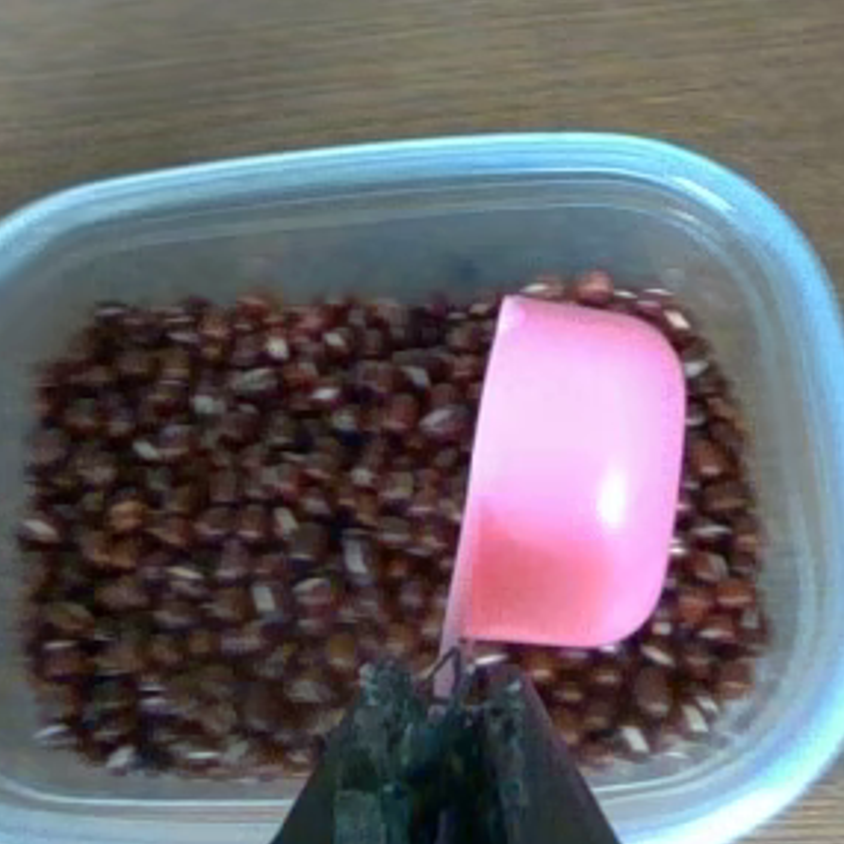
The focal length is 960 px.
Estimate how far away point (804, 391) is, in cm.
14.7
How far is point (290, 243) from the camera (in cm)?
18.2
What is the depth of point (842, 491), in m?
0.139
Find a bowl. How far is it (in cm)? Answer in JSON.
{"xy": [455, 213], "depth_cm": 17.6}
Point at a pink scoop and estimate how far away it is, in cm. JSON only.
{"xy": [568, 526], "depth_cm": 10.8}
